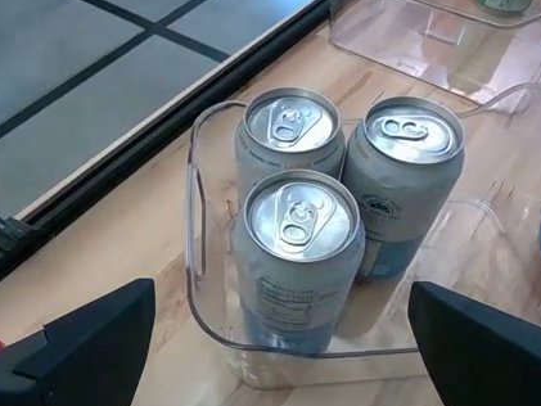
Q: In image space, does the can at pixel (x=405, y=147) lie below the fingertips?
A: No.
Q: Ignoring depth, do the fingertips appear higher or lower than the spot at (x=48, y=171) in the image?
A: Lower.
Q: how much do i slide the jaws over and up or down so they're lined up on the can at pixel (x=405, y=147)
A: Right by 7.5 cm / up by 2.1 cm.
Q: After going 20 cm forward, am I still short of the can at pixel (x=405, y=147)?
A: No.
